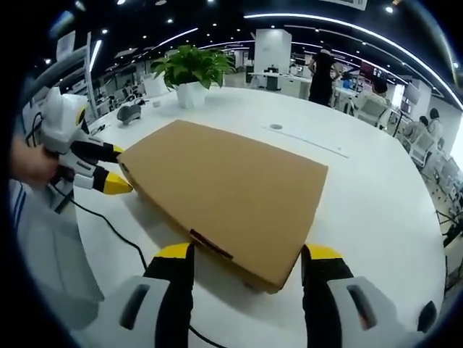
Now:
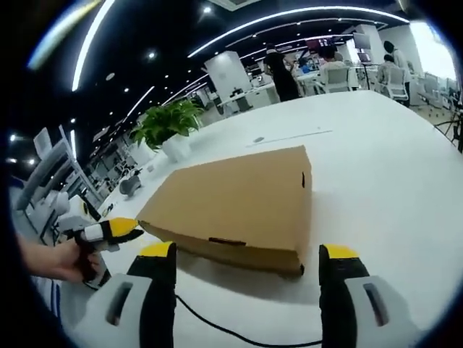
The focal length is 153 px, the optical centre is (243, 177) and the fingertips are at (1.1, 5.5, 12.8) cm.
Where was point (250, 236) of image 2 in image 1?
[237, 248]
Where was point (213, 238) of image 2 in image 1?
[196, 232]
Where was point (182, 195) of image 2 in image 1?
[176, 154]
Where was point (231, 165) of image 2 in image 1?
[243, 146]
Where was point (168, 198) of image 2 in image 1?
[160, 149]
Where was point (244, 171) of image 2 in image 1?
[256, 162]
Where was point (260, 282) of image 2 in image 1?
[224, 280]
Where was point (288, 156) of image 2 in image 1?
[309, 171]
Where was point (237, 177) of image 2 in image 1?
[247, 165]
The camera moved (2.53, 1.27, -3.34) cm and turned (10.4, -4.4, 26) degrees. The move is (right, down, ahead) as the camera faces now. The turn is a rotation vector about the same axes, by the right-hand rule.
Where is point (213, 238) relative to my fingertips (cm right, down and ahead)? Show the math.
In image 1: (196, 232)
Lens distortion: small
With the camera's turn undone = (196, 232) rotated by (-10.4, 4.4, -26) degrees = (242, 278)
Disparity in y = 278 - 238 = 40 px
Pixels from centre = 278 - 177 = 101 px
Depth = (focal length × move down - pixels from centre × move ahead) / disparity = (153 × 1.27 - 101 × (-3.34)) / 40 = (194.31 - (-337.34)) / 40 = 531.65 / 40 = 13.3 cm
Right of the camera ≈ -2.8 cm
Down from the camera ≈ 5.7 cm
From the fingertips = (right, down, depth) - fingertips = (-2.8, 5.7, 13.3) - (1.1, 5.5, 12.8) = (-3.9, 0.2, 0.5) cm
Between the fingers? maybe
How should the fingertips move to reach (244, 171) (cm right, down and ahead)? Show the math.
In image 1: (256, 162)
Lens distortion: small
With the camera's turn undone = (256, 162) rotated by (-10.4, 4.4, -26) degrees = (266, 182)
Disparity in x = 266 - 244 = 22 px
Pixels from centre = 266 - 243 = 23 px
Depth = (focal length × move right - pixels from centre × move ahead) / disparity = (153 × 2.53 - 23 × (-3.34)) / 22 = (387.09 - (-76.82)) / 22 = 463.91 / 22 = 21.1 cm
Right of the camera = (x - centre x) × depth / focal length = (244 - 243) × 21.1 / 153 = 0.1 cm
Down from the camera = (y - centre y) × depth / focal length = (171 - 177) × 21.1 / 153 = -0.8 cm
From the fingertips = (right, down, depth) - fingertips = (0.1, -0.8, 21.1) - (1.1, 5.5, 12.8) = (-1.0, -6.3, 8.3) cm
Between the fingers? no
